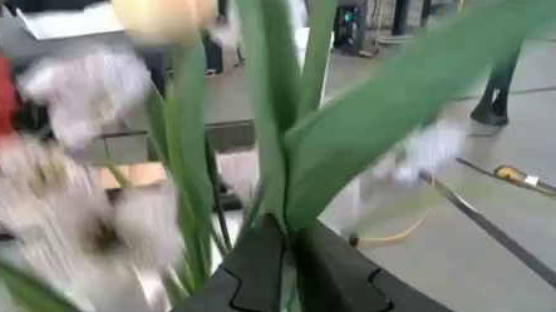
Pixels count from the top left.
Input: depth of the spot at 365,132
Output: The distance from the camera to the spot at 365,132 is 0.098 metres.
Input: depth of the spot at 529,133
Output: The distance from the camera to the spot at 529,133 is 2.877 metres.
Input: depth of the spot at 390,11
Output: The distance from the camera to the spot at 390,11 is 4.474 metres.
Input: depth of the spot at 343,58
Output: The distance from the camera to the spot at 343,58 is 4.493 metres.
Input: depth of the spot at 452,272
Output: The distance from the camera to the spot at 452,272 is 1.679 metres.
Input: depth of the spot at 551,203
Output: The distance from the camera to the spot at 551,203 is 2.133 metres.
